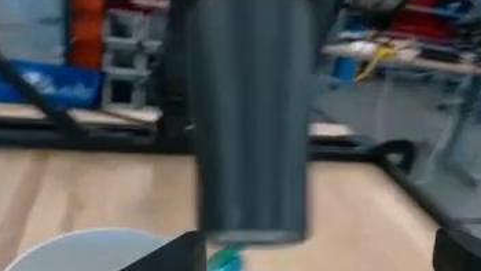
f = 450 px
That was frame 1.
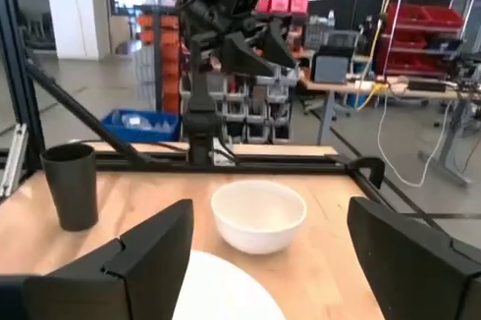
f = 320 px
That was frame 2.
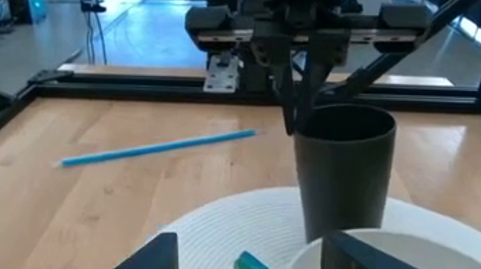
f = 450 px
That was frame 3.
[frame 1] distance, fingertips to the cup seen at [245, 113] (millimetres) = 120
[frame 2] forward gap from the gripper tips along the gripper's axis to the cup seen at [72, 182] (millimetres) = 332
